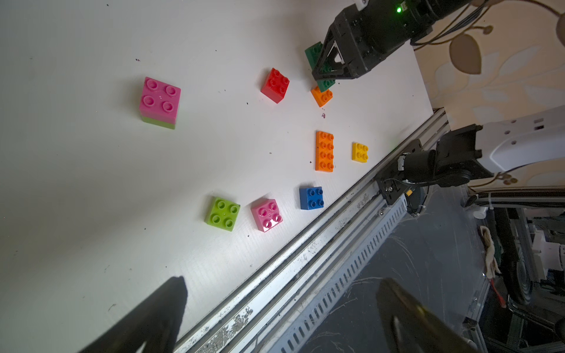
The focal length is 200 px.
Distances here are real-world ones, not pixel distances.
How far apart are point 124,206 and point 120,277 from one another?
6.6 cm

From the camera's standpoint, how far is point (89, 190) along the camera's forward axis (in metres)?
0.191

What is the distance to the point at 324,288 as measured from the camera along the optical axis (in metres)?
0.315

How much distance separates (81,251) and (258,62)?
11.58 inches

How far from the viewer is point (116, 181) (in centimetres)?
20.1

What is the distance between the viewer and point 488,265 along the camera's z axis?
643 mm

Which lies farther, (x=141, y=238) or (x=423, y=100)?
(x=423, y=100)

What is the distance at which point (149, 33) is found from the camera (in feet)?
0.742

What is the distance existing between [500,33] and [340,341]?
0.721m

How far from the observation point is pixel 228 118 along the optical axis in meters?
0.264

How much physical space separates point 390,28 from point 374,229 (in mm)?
311

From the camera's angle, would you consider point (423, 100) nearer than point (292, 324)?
No

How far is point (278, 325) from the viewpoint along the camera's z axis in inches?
10.72

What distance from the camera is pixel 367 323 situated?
0.355m

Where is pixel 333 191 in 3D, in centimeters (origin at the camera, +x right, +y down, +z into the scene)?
(9.3, 2.5, 34.7)

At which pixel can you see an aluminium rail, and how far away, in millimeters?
(305,254), 306 millimeters

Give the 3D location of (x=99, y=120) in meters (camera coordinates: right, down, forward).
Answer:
(-0.183, -0.053, 0.199)
